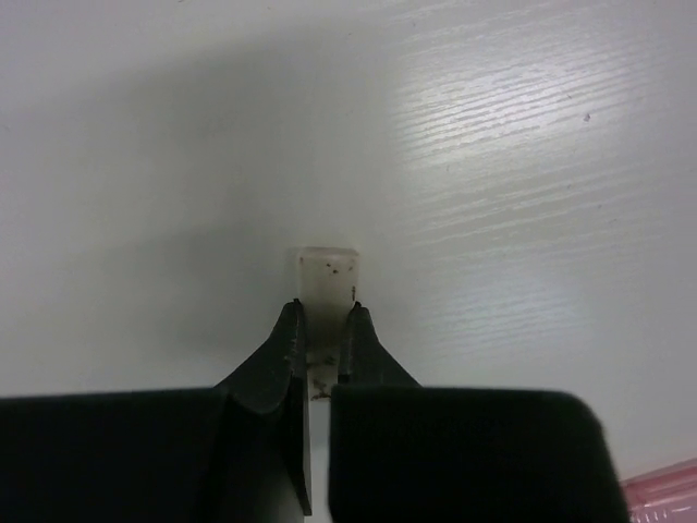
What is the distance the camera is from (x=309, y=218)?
143 mm

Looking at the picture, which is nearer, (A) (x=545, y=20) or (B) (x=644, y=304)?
(A) (x=545, y=20)

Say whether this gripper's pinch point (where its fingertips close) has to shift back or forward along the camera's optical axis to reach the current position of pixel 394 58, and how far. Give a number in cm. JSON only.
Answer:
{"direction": "back", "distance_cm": 2.1}

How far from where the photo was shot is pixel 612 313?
151mm

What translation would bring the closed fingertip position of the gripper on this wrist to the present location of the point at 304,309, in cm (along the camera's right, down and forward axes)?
(-1.0, -0.2, -0.2)

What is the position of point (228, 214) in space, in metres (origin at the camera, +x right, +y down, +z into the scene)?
(-0.042, -0.016, 0.144)

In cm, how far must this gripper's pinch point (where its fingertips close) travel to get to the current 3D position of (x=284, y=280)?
2.1

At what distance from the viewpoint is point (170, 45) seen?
12.8 centimetres

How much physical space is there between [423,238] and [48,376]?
0.153 meters

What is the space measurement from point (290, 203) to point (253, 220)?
0.046 ft

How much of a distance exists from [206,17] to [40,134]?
0.218ft

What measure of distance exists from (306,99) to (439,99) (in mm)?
41

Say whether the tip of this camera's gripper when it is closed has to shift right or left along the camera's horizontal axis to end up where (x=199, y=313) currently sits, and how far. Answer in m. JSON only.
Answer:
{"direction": "left", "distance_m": 0.049}

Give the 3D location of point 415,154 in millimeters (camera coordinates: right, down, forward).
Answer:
(20, -34, 136)

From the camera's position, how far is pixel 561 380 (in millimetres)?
160

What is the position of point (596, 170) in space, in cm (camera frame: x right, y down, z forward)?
(7.9, -2.9, 13.7)

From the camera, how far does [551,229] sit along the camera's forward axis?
14.3 cm

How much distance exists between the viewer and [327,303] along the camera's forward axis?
0.146 m

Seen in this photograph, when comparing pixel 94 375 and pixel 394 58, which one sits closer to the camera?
pixel 394 58

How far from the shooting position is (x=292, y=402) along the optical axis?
2.75 inches

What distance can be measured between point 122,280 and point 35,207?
0.037 meters

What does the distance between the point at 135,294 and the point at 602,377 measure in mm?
176

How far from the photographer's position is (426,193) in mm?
140

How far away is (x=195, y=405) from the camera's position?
37 mm

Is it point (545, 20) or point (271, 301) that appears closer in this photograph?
point (545, 20)
